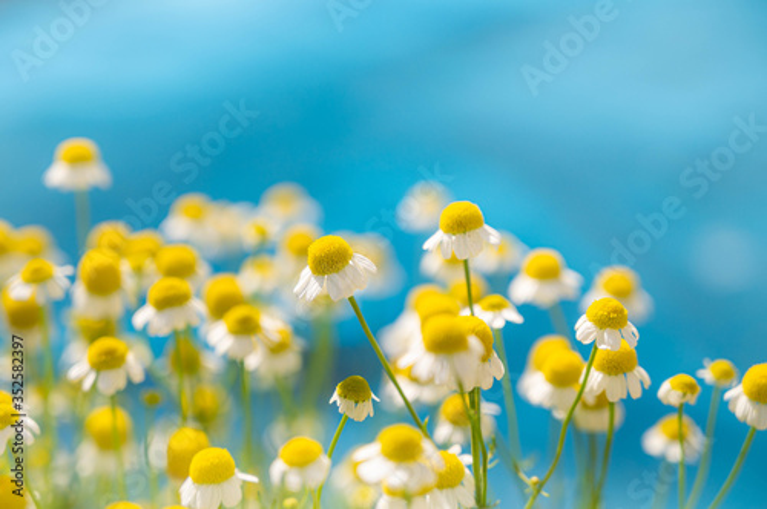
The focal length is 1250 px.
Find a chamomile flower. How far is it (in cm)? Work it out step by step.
Location: (399, 460)
Endpoints: (353, 456), (444, 463)
Span in the image = sqrt((444 - 353)^2 + (463 - 456)^2) = 91 px
Real span: about 1.9 cm
Distance = focal length * real span / span in the image = 1250 * 1.9 / 91 = 26.1 cm
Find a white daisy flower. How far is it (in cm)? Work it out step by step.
Location: (333, 270)
Endpoints: (293, 290), (368, 259)
Span in the image = sqrt((368 - 293)^2 + (290 - 259)^2) = 81 px
Real span: about 1.9 cm
Distance = focal length * real span / span in the image = 1250 * 1.9 / 81 = 29.3 cm
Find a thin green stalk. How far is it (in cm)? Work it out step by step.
Location: (387, 367)
Endpoints: (348, 298), (430, 439)
Span in the image = sqrt((430 - 348)^2 + (439 - 298)^2) = 163 px
Real span: about 3.5 cm
Distance = focal length * real span / span in the image = 1250 * 3.5 / 163 = 26.8 cm
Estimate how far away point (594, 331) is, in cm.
28.9
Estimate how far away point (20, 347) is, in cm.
43.3
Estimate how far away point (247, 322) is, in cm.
35.8
